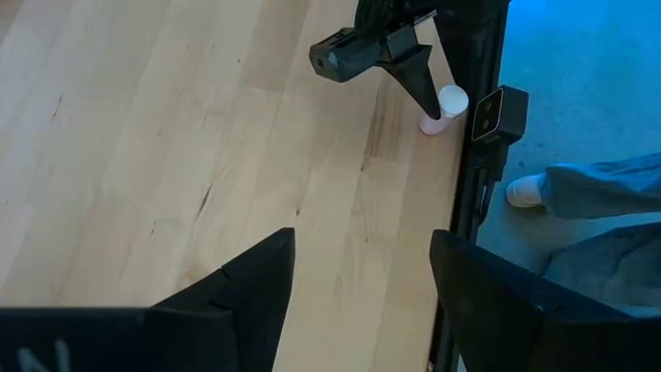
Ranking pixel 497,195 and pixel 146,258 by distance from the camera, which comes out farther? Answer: pixel 497,195
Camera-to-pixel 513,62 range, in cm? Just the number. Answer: 130.4
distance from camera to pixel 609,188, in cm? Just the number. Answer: 89.0
